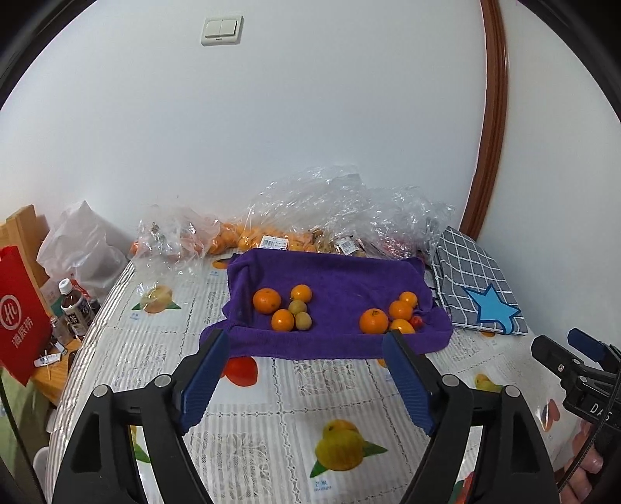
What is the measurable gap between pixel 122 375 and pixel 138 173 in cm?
47.9

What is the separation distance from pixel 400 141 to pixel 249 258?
48.7 centimetres

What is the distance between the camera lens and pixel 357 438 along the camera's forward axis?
208 mm

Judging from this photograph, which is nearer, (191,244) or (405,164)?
(191,244)

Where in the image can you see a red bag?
(19, 314)

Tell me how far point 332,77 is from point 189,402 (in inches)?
24.26

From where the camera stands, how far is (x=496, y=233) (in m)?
0.585

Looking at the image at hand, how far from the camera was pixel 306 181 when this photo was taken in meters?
0.520

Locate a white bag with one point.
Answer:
[82, 240]

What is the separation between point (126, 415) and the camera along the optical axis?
54 mm

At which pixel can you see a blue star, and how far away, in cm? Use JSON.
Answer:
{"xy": [494, 308], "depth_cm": 39.3}

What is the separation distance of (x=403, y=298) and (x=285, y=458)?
0.313 metres

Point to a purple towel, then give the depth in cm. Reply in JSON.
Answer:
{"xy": [342, 279], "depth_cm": 45.4}

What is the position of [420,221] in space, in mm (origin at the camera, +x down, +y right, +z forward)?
(-104, 249, 475)

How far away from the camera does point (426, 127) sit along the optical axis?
1.693ft

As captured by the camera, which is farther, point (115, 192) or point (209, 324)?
point (115, 192)

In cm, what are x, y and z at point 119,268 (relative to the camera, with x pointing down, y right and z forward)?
(-0.2, -47.3, 47.0)

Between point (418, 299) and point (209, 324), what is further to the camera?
point (418, 299)

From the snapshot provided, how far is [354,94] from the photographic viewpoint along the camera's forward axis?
1.487ft

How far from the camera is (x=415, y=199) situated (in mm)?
447

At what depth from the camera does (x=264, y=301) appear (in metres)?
0.342
